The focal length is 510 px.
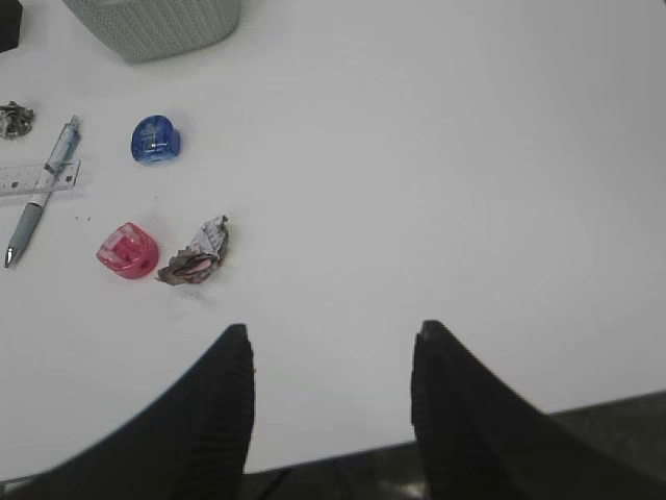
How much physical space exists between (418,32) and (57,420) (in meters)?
0.417

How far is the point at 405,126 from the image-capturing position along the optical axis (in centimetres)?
41.3

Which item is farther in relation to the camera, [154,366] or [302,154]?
[302,154]

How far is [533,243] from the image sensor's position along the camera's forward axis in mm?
350

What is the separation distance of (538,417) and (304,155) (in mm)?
353

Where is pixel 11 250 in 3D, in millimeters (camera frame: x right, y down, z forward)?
(-256, 16, 407)

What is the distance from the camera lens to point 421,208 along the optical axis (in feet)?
1.233

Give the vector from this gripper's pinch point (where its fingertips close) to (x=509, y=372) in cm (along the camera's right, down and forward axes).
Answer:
(10.8, 6.2, 19.4)

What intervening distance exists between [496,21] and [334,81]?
0.151 metres

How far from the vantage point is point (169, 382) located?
347mm

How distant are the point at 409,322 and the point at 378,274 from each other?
4.0 cm

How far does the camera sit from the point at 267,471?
316 millimetres

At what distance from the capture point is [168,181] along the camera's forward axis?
426 mm

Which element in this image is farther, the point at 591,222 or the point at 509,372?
the point at 591,222

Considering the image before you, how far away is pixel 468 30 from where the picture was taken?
1.474ft

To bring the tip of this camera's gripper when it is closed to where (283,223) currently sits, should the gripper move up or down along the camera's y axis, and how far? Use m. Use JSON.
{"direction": "up", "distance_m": 0.031}

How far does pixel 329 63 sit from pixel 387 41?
56 millimetres

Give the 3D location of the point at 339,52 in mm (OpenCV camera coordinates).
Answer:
(4, -161, 464)

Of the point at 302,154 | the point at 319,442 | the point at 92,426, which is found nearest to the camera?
the point at 319,442

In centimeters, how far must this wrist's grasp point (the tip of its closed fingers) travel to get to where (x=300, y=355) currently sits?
22.9

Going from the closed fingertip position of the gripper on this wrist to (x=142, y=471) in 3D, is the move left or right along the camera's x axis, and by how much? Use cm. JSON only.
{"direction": "left", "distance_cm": 2.3}

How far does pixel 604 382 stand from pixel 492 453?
11.01 inches

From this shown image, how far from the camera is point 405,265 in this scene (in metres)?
0.358

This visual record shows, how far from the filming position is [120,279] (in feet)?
1.279

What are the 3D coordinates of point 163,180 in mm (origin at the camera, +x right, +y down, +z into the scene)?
(-143, -41, 427)

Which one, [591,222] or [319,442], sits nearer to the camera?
[319,442]

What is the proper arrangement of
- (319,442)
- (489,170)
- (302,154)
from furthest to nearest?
(302,154) > (489,170) > (319,442)
